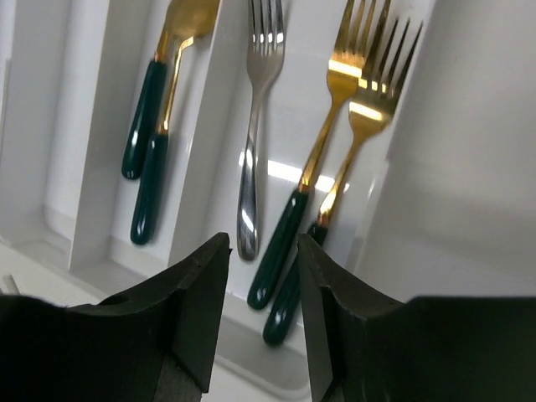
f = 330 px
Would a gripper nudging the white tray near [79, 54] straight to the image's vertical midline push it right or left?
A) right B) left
A

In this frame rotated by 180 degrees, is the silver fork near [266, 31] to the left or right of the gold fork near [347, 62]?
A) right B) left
A

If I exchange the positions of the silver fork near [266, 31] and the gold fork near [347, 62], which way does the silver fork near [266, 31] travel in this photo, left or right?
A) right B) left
A

